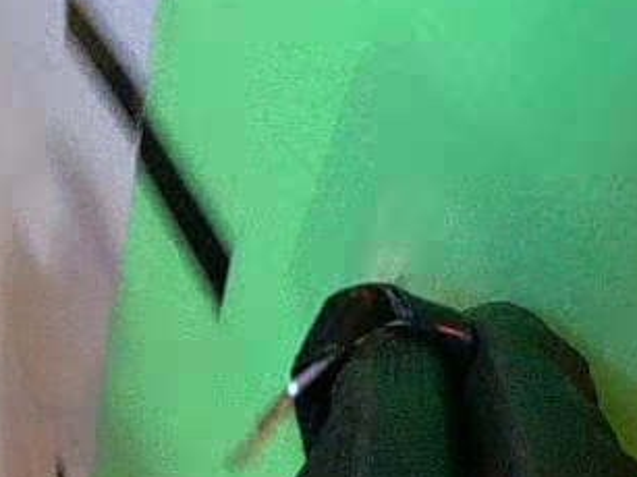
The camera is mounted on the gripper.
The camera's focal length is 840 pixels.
<question>Camera distance of the spot at x=405, y=353 in inches?</question>
<answer>3.4</answer>
<question>Please determine whether the spot at x=486, y=320 is closer to the camera than the spot at x=293, y=171.</question>
<answer>Yes.</answer>
<question>Which of these is closer to the viewer: the spot at x=401, y=453 or the spot at x=430, y=15?</question>
<answer>spot at x=401, y=453</answer>
<question>Kindly provide the distance between the spot at x=430, y=15 and the spot at x=434, y=440. I need it in inches.</question>
<answer>2.1</answer>
<question>Tell me the depth offset from the spot at x=434, y=440 to the spot at x=46, y=355. I need it in inches.</question>
<answer>10.4</answer>
